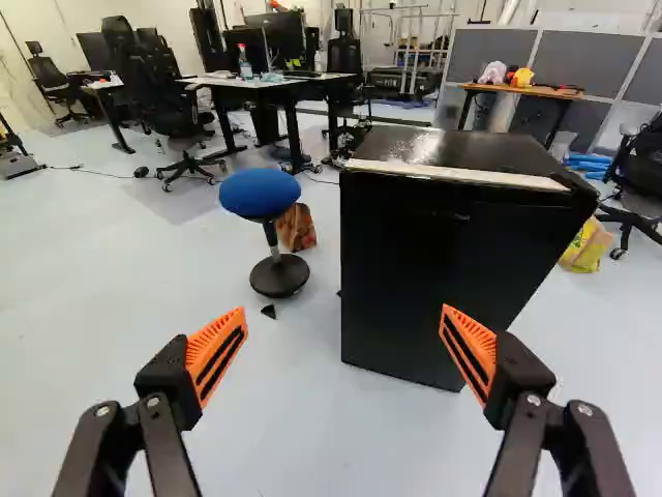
Q: how far is the upright brown bag near 300,229 from the point at 421,78 in real life
Tell me briefly.
A: About 4.97 meters, straight-line.
Q: quick q: the point at 599,34 farther from cam than the pale-blue floor near 300,425?
A: Yes.
Q: At which pixel can you see the boxy black fridge, and how far away, in m?
A: 446,269, 0.58 meters
